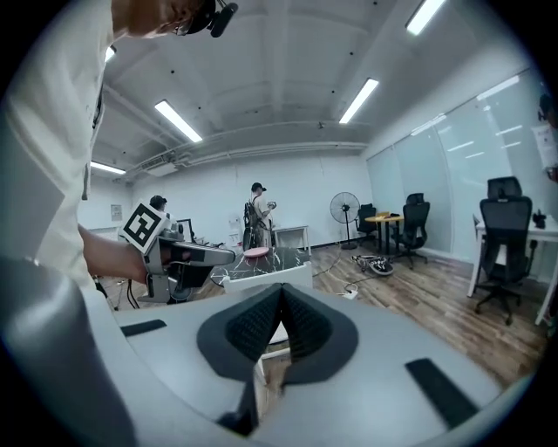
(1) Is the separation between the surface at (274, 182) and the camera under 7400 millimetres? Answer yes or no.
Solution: yes
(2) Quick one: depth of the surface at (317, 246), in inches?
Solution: About 136.6 inches from the camera.
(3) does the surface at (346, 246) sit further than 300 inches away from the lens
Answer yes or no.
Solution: no
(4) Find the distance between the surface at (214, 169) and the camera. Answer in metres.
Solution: The depth is 3.367 metres.
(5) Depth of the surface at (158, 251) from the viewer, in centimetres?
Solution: 15.8 centimetres.
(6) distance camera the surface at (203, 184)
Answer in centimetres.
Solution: Roughly 336.6 centimetres from the viewpoint.
